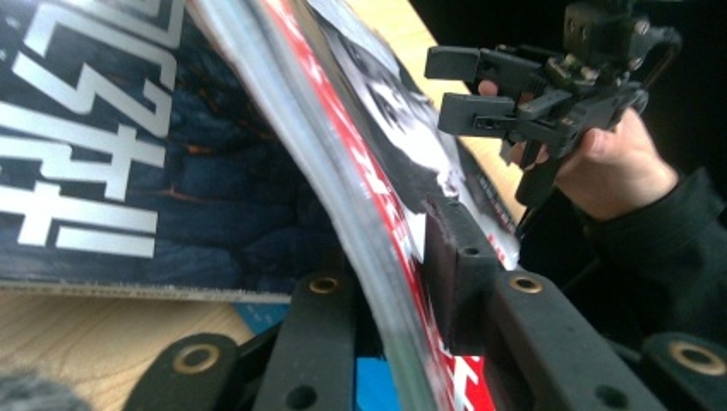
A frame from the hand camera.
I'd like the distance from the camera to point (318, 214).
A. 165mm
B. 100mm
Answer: A. 165mm
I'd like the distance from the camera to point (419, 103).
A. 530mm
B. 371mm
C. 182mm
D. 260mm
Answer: D. 260mm
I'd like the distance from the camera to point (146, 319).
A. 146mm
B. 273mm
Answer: A. 146mm
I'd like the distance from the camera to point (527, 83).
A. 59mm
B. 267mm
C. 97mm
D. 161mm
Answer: B. 267mm
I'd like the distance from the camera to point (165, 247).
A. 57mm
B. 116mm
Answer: B. 116mm
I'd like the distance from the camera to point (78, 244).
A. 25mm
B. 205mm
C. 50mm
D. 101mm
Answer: D. 101mm
